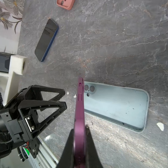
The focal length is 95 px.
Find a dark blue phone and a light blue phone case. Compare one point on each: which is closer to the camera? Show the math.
Dark blue phone: pixel (46, 40), depth ~ 36.1 cm
Light blue phone case: pixel (116, 104), depth ~ 20.3 cm
Comparison: 20.3 < 36.1
Answer: light blue phone case
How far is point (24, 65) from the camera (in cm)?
17.7
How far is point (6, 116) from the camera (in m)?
0.154
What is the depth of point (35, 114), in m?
0.183
